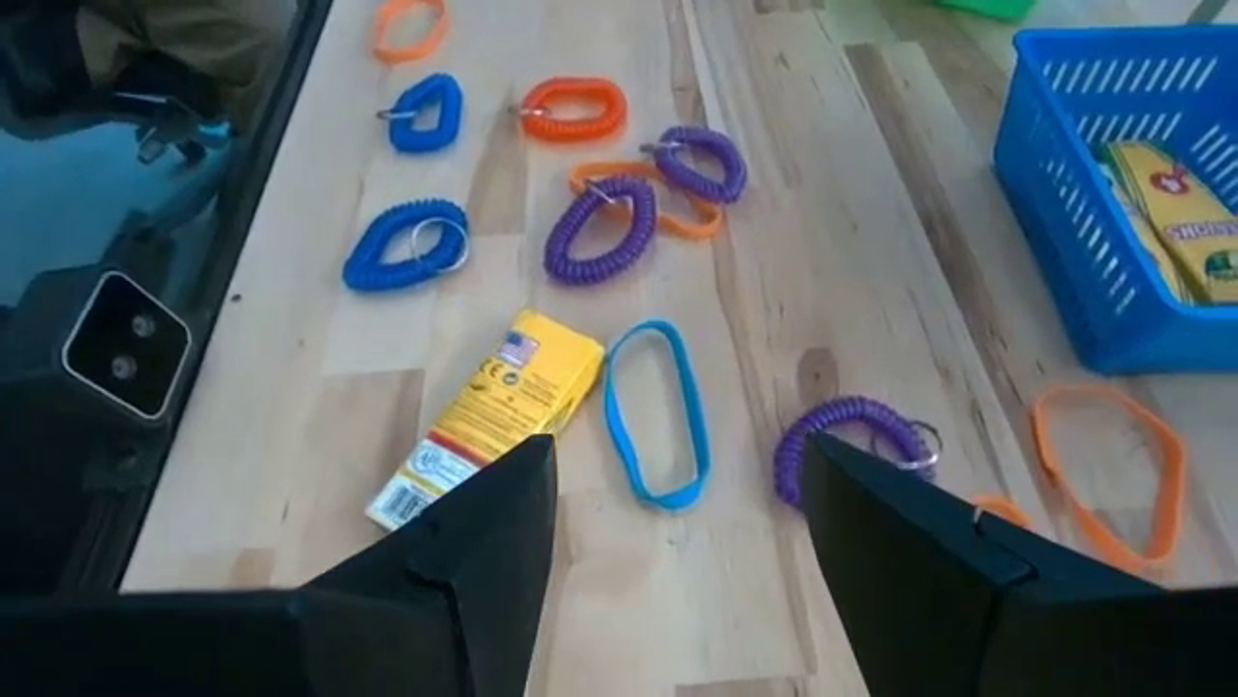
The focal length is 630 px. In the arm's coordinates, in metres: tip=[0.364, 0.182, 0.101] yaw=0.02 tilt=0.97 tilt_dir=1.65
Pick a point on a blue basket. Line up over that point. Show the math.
Blue basket: pixel (1111, 86)
Going straight down, the gripper lands at: (699, 603)
Error right in the picture: about 0.199 m
Error up in the picture: about 0.211 m
Picture right, in the arm's axes = (cos(yaw), sin(yaw)) = (cos(0.02), sin(0.02)) = (1.000, 0.020)
Picture up, in the arm's axes = (-sin(yaw), cos(yaw)) = (-0.020, 1.000)
Move = error right * picture right + error up * picture up = 0.199 * (1.000, 0.020) + 0.211 * (-0.020, 1.000) = (0.195, 0.215) m
New position = tip + move = (0.364, 0.182) + (0.195, 0.215) = (0.559, 0.397) m
Distance to move = sqrt(0.195^2 + 0.215^2) = 0.290 m
Lined up before the move (within 0.02 m)? 0.290 >= 0.02, so no
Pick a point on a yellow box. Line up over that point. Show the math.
Yellow box: pixel (523, 395)
Going straight down, the gripper lands at: (699, 603)
Error right in the picture: about -0.060 m
Error up in the picture: about 0.068 m
Picture right, in the arm's axes = (cos(yaw), sin(yaw)) = (cos(0.02), sin(0.02)) = (1.000, 0.020)
Picture up, in the arm's axes = (-sin(yaw), cos(yaw)) = (-0.020, 1.000)
Move = error right * picture right + error up * picture up = -0.060 * (1.000, 0.020) + 0.068 * (-0.020, 1.000) = (-0.061, 0.067) m
New position = tip + move = (0.364, 0.182) + (-0.061, 0.067) = (0.303, 0.249) m
Distance to move = sqrt((-0.061)^2 + 0.067^2) = 0.091 m
Lined up before the move (within 0.02 m)? 0.091 >= 0.02, so no
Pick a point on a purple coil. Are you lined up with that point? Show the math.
Purple coil: pixel (577, 272)
Going straight down, the gripper lands at: (699, 603)
Error right in the picture: about -0.043 m
Error up in the picture: about 0.131 m
Picture right, in the arm's axes = (cos(yaw), sin(yaw)) = (cos(0.02), sin(0.02)) = (1.000, 0.020)
Picture up, in the arm's axes = (-sin(yaw), cos(yaw)) = (-0.020, 1.000)
Move = error right * picture right + error up * picture up = -0.043 * (1.000, 0.020) + 0.131 * (-0.020, 1.000) = (-0.046, 0.130) m
New position = tip + move = (0.364, 0.182) + (-0.046, 0.130) = (0.318, 0.312) m
Distance to move = sqrt((-0.046)^2 + 0.130^2) = 0.138 m
Lined up (within 0.02 m)? 0.138 >= 0.02, so no
